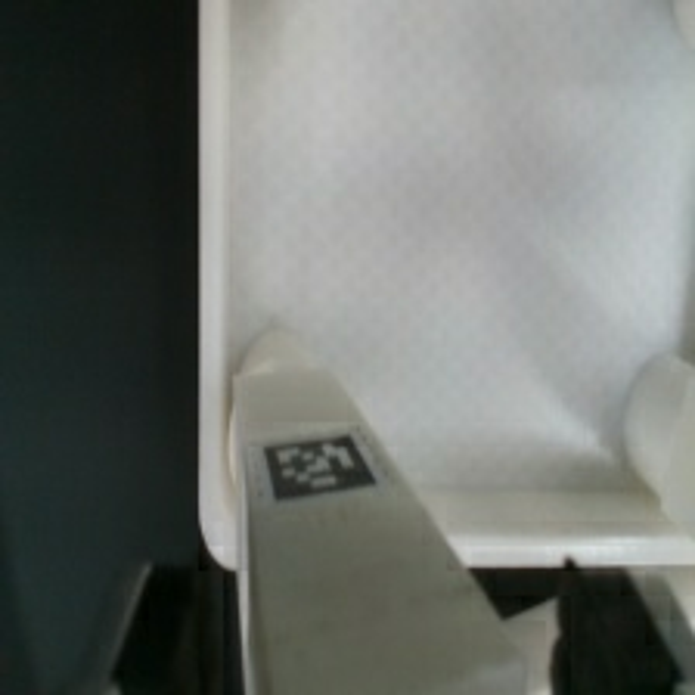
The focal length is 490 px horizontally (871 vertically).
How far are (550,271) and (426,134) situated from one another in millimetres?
60

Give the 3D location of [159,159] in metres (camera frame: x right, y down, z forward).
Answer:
(-0.068, -0.036, 0.173)

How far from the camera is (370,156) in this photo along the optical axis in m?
0.182

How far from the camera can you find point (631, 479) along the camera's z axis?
0.702 ft

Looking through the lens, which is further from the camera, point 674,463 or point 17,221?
point 674,463

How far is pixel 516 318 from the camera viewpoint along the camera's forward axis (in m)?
0.198

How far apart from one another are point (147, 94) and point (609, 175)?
0.175m

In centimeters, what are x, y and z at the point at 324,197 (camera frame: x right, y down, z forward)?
(-1.0, -3.0, 18.1)

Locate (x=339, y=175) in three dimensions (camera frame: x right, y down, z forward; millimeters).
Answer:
(-5, -35, 181)

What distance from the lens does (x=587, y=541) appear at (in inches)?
8.03

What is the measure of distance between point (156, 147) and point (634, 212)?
0.607ft

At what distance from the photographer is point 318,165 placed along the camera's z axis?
0.179m

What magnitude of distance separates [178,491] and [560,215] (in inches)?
6.35

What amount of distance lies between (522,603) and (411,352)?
0.277ft

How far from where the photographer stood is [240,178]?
0.576ft

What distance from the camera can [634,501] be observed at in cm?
21.4

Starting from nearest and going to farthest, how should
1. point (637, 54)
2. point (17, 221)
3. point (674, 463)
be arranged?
point (17, 221)
point (637, 54)
point (674, 463)

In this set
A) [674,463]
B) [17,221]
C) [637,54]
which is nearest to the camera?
[17,221]

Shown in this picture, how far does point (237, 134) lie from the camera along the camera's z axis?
174mm

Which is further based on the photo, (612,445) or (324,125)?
(612,445)

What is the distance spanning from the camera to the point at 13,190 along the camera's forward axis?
16.7 centimetres

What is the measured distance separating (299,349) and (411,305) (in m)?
0.044

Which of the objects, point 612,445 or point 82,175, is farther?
point 612,445
